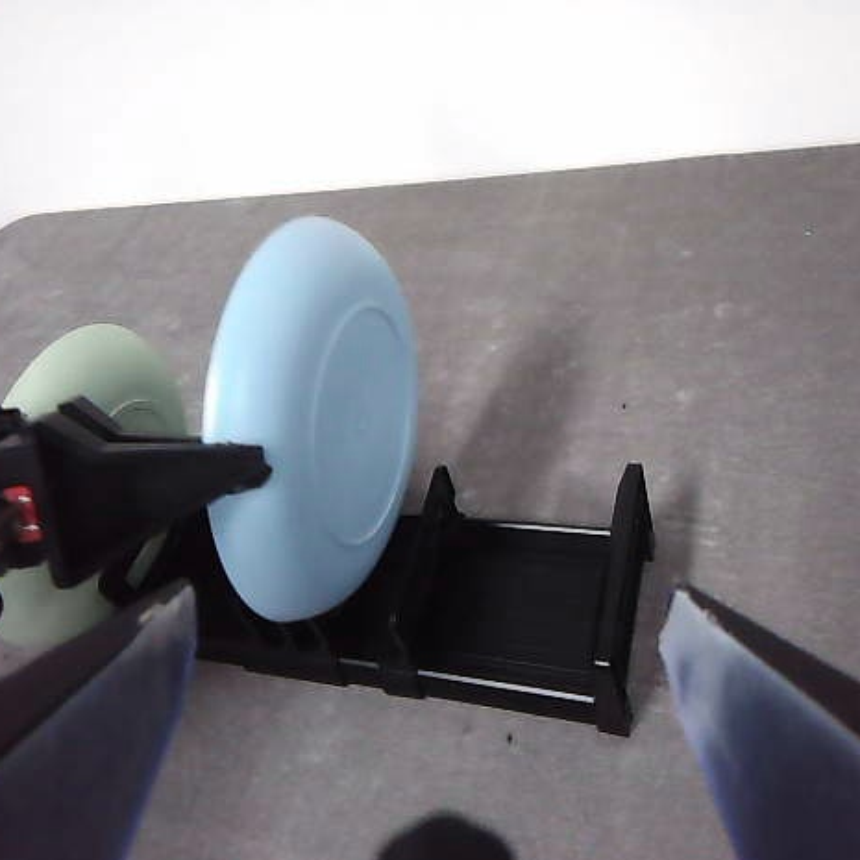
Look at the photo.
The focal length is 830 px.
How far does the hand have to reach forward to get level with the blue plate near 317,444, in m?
0.238 metres
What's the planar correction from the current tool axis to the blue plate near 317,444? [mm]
52 millimetres left, 66 millimetres down
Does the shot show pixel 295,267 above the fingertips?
yes
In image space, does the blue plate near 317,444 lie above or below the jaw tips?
above
